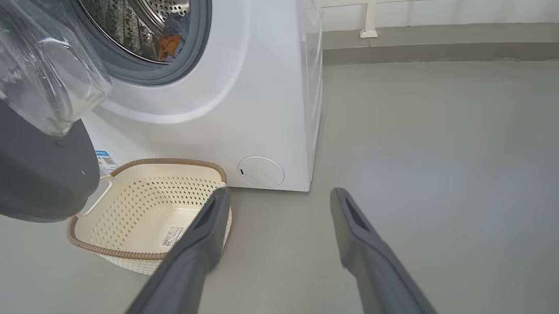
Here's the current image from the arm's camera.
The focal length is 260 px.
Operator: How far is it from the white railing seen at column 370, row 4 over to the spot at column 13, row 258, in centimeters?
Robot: approx. 138.9 cm
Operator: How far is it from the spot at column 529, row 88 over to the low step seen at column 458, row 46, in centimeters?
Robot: approx. 28.3 cm
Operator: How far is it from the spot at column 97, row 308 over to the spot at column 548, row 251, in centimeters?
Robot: approx. 82.8 cm
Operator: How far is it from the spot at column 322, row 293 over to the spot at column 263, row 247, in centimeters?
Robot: approx. 14.2 cm
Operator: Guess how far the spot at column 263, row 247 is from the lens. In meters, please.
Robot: approx. 0.512 m
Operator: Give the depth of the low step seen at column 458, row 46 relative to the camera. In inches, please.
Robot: approx. 37.5 in
